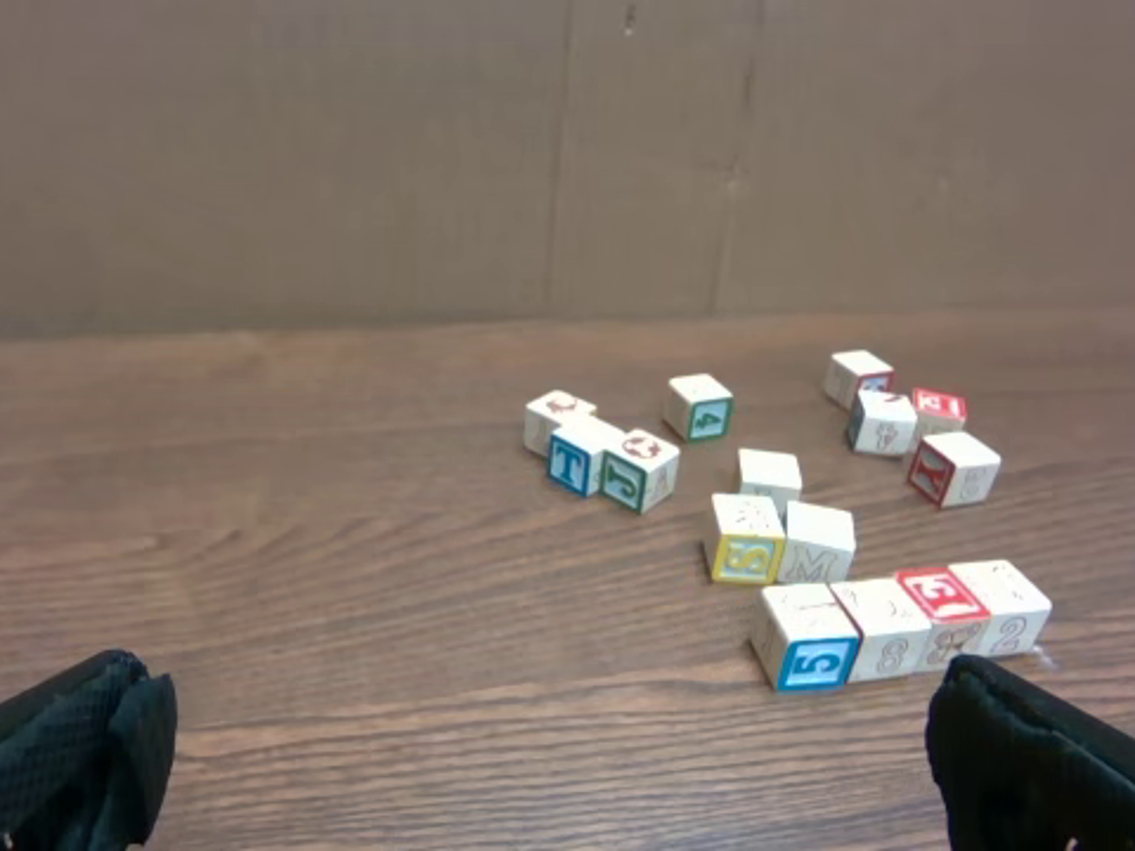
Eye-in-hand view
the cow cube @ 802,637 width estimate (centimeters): 4.1
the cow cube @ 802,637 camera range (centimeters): 29.9
